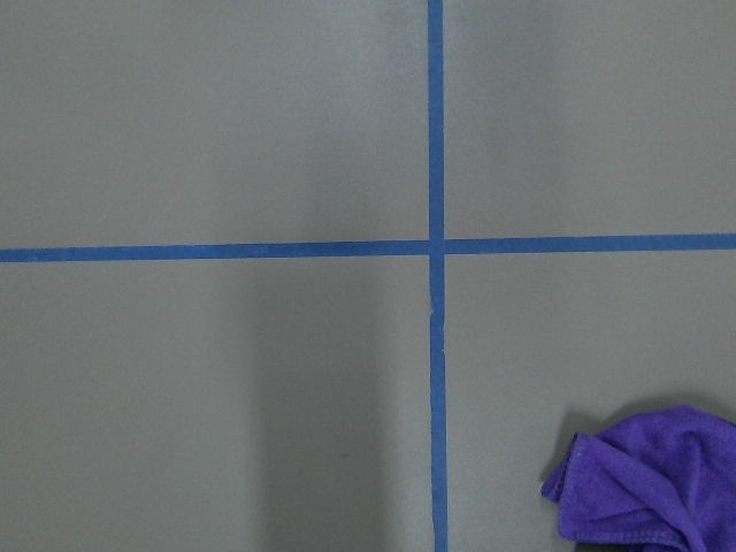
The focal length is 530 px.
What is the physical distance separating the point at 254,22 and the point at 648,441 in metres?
0.378

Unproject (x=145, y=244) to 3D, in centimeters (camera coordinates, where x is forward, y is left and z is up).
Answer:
(37.5, 15.8, 2.1)

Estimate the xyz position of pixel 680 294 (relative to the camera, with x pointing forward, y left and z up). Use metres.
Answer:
(0.335, -0.196, -0.013)

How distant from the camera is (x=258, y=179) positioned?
1.205 ft

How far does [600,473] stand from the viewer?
12.65 inches

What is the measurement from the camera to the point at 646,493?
0.318 meters

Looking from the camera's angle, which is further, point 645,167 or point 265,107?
point 265,107

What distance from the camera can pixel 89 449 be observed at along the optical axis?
1.232ft

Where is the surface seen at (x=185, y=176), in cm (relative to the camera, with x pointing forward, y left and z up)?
(37.3, 12.9, 6.9)

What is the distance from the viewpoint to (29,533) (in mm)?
379

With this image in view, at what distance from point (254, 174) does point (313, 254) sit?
70mm

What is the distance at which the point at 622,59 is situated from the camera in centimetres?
34.2

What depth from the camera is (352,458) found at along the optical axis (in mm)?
355

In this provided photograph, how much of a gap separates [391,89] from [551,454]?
0.263m

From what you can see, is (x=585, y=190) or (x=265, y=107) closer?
(x=585, y=190)

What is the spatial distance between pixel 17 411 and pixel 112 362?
8.1cm

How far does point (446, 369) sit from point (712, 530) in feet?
0.622

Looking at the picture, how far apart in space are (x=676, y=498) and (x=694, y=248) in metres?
0.153

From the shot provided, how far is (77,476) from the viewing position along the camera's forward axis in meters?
0.376

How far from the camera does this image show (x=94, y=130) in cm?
38.1

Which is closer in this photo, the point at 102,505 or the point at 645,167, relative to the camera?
the point at 645,167
